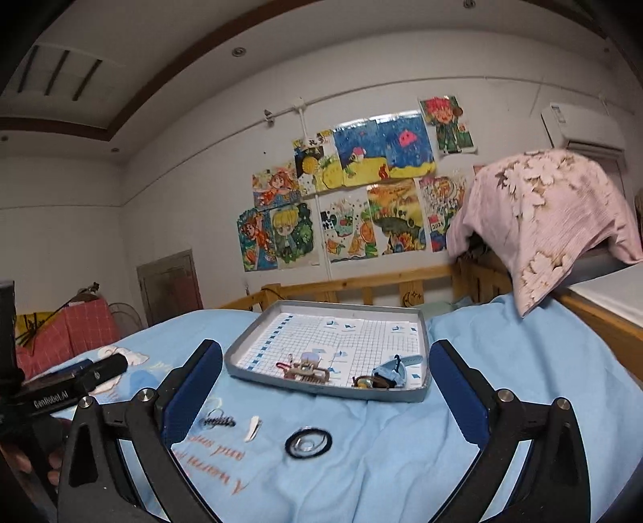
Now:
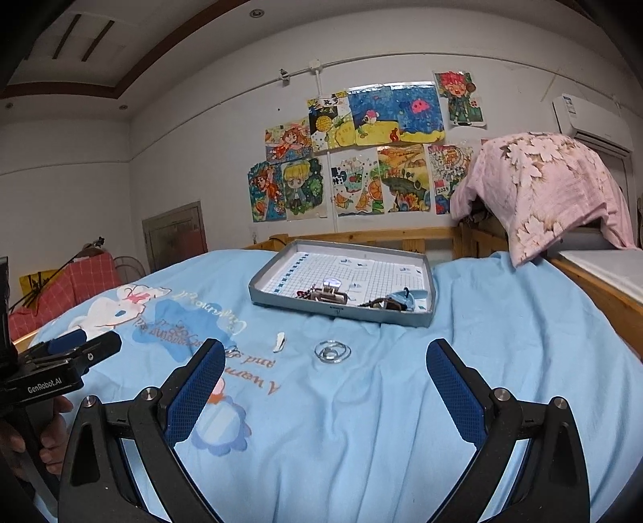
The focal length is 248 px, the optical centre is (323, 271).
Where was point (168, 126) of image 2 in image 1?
[159, 172]
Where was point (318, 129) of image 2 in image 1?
[304, 171]
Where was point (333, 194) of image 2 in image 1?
[324, 239]
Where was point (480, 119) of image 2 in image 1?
[470, 144]
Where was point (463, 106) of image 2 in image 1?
[452, 133]
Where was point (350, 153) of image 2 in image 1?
[338, 195]
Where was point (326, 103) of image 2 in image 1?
[312, 143]
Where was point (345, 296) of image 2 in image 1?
[326, 371]
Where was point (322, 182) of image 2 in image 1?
[312, 227]
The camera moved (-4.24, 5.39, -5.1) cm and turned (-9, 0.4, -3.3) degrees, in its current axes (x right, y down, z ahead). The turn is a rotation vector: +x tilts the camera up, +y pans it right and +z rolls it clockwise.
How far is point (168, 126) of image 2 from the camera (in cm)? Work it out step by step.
Same point in image 1: (159, 172)
Lens distortion: too large to triangulate
Depth by eye ≈ 155.1 cm
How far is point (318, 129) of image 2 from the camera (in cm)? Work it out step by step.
Same point in image 1: (304, 171)
Lens distortion: too large to triangulate
Depth by eye ≈ 123.0 cm
